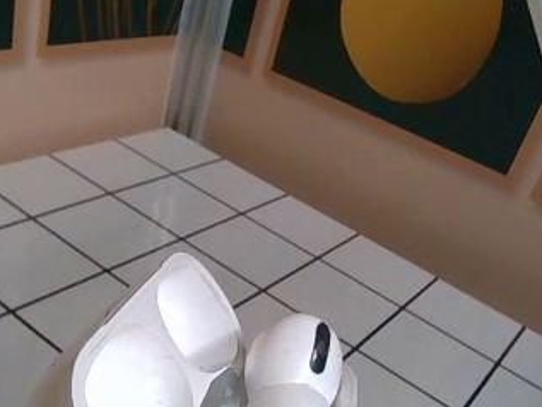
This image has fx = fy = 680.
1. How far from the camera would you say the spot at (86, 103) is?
I'd estimate 78.2 cm.
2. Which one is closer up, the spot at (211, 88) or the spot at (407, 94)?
I'd say the spot at (407, 94).
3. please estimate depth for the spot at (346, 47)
That's 80.0 cm.
